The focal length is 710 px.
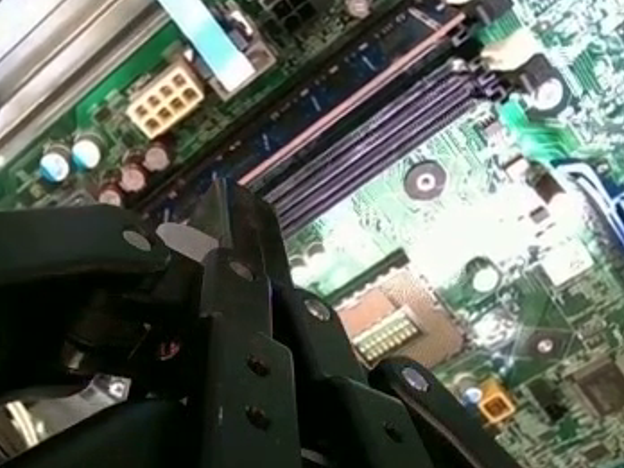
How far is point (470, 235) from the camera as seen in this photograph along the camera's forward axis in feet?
0.729

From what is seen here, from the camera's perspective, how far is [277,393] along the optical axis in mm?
89

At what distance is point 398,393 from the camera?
0.116 meters

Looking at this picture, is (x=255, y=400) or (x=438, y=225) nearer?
(x=255, y=400)

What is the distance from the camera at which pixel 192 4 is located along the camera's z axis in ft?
0.540

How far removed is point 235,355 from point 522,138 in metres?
0.143

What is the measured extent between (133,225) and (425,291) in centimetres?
12.9

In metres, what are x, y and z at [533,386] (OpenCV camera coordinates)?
(0.074, 0.052, 0.252)

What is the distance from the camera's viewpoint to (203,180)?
7.24 inches

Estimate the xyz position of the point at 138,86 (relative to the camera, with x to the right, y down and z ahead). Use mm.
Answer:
(-46, -39, 186)

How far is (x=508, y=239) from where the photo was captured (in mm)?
224

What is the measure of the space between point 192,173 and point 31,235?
0.095m

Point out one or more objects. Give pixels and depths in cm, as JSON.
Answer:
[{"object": "ram", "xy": [343, 76], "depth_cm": 17.3}]

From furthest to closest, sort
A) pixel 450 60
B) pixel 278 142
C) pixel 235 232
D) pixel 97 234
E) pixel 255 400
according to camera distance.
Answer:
1. pixel 450 60
2. pixel 278 142
3. pixel 235 232
4. pixel 97 234
5. pixel 255 400

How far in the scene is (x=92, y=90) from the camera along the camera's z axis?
18.8cm

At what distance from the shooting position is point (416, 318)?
9.09 inches

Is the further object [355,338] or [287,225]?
[355,338]
